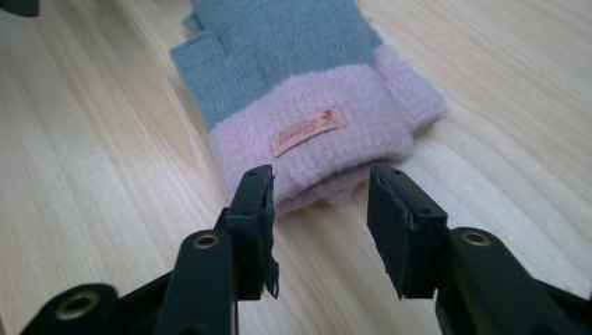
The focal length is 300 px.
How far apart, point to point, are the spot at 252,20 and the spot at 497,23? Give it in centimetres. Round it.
14
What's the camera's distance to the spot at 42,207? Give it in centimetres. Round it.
17
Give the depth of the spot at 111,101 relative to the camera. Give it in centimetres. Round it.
19
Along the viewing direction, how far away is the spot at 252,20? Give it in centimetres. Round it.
17
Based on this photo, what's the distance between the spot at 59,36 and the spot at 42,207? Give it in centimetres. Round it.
12
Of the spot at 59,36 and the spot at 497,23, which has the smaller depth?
spot at 497,23
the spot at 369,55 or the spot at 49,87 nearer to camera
spot at 369,55
